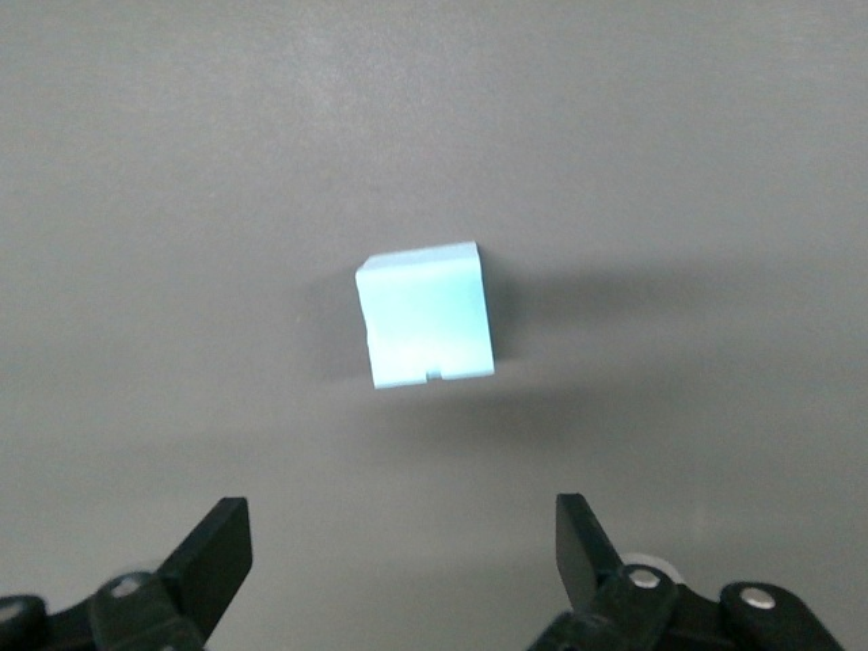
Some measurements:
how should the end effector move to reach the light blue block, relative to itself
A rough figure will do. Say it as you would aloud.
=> three millimetres to the right, seventy millimetres up, ninety-two millimetres forward
